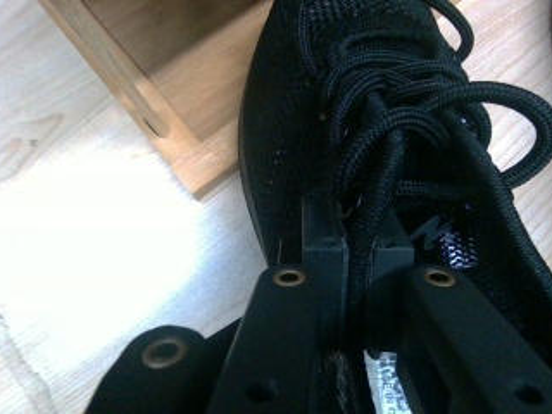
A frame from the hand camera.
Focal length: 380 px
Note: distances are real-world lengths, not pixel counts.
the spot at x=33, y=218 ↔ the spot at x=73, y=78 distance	9 cm
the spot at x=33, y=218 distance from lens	21 cm
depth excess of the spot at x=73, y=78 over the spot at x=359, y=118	13 cm
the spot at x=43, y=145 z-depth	22 cm
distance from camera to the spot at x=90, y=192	21 cm
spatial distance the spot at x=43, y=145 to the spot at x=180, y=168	9 cm
